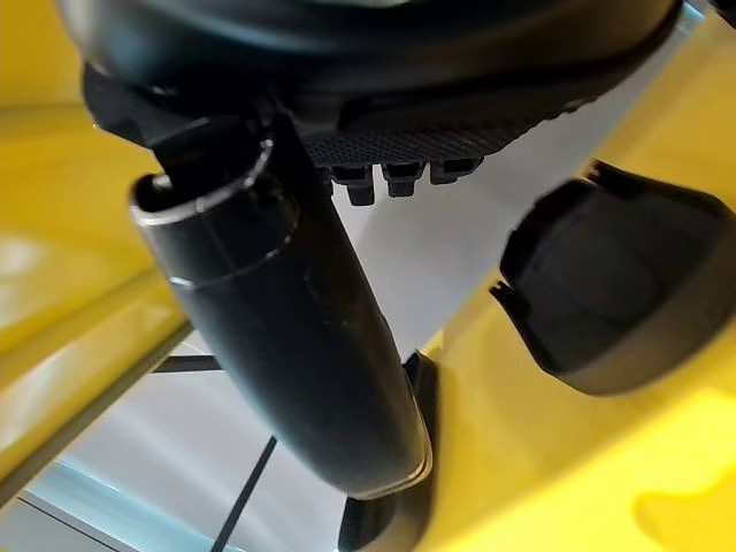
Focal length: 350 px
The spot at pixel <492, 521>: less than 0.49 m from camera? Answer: yes
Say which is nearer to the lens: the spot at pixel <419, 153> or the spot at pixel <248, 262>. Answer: spot at pixel <248, 262>
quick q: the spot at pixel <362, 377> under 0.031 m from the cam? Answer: no
